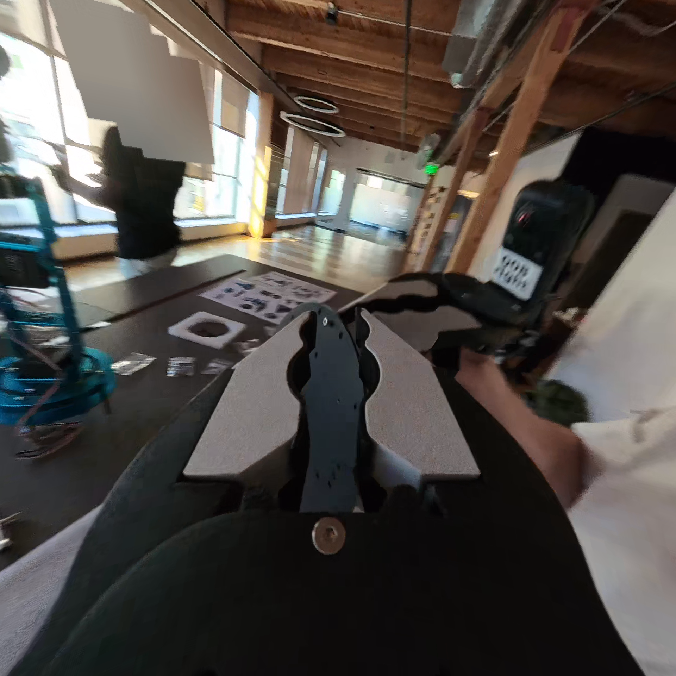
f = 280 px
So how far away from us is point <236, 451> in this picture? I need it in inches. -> 2.7 inches
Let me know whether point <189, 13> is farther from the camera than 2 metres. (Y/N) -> Y
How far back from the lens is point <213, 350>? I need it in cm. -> 59.4 centimetres
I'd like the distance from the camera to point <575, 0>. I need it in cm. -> 193.0 centimetres
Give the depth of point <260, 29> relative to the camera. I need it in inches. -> 164.5 inches
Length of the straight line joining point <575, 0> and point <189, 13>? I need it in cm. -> 415.0 centimetres
